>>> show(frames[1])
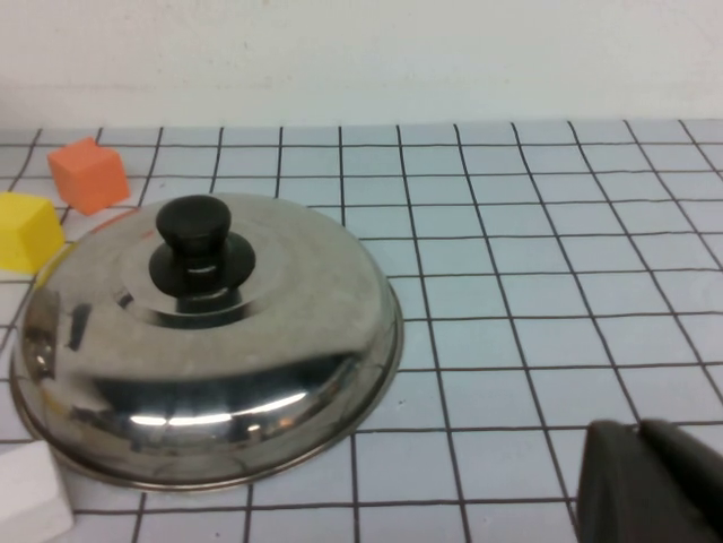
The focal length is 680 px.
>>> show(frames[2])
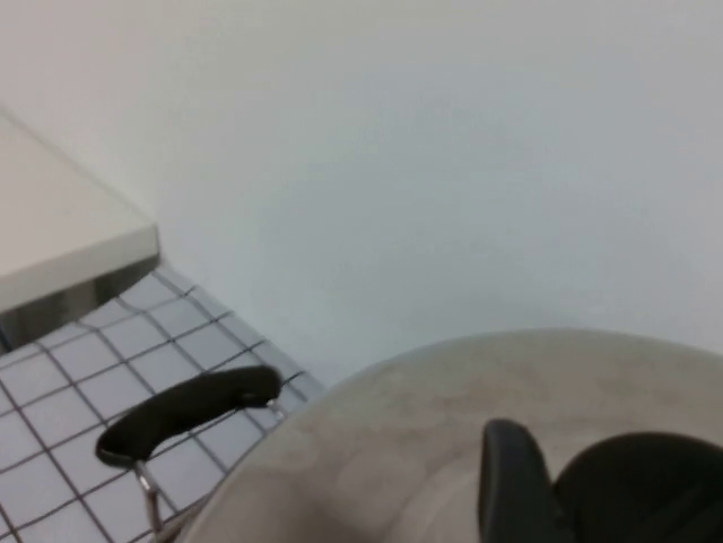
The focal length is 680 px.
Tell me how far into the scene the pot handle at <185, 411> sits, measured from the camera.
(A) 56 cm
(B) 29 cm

B

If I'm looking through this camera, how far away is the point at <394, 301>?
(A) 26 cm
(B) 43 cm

B

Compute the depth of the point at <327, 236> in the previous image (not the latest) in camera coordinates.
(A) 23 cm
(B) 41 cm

B

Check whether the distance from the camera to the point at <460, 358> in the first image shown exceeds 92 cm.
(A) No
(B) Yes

A

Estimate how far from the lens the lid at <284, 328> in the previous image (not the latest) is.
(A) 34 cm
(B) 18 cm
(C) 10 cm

A

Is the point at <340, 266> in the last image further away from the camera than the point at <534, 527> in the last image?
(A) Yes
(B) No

A

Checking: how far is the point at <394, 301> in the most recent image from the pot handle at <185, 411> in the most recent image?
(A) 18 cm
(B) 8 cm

A

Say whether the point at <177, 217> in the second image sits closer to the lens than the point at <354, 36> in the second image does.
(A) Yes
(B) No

B

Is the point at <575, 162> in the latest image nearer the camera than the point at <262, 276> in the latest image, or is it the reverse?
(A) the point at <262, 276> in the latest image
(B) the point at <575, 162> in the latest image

B

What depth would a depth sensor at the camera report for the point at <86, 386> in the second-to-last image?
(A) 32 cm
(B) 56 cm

A

